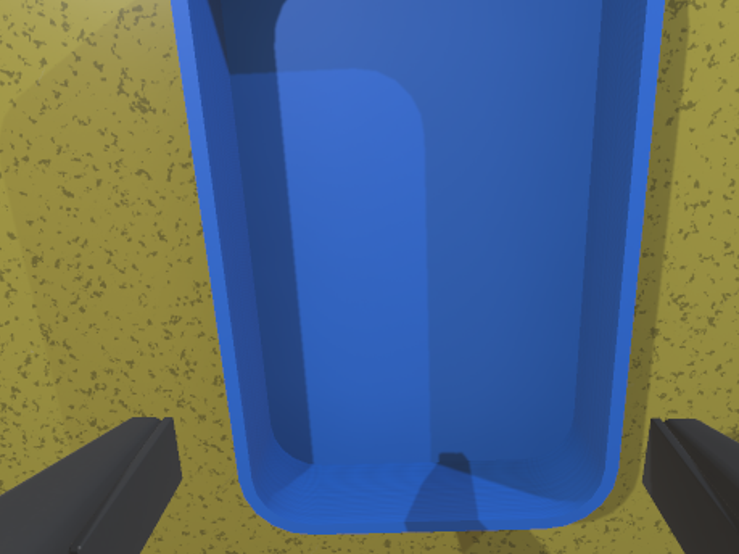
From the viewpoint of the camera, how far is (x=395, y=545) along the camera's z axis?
0.856 ft

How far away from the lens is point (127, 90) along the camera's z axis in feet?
0.670

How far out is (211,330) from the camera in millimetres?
231

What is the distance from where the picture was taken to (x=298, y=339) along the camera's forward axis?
228 mm

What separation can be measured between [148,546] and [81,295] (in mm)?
122

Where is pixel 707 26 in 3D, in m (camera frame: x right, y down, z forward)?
(0.113, -0.084, 0.192)

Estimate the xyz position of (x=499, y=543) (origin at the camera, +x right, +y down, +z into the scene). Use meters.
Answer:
(0.059, 0.120, 0.259)

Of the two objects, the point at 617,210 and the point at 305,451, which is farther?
the point at 305,451

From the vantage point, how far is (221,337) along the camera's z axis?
0.623 ft

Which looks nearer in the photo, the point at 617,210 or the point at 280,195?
the point at 617,210

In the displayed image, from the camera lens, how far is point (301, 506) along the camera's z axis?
0.220 m

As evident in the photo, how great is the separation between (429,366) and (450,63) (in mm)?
113

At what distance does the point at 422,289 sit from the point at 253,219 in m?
0.068

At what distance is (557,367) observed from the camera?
0.228m

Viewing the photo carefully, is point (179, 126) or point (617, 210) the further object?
point (179, 126)

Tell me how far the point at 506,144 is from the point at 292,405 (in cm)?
13.2

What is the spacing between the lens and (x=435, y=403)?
0.770ft

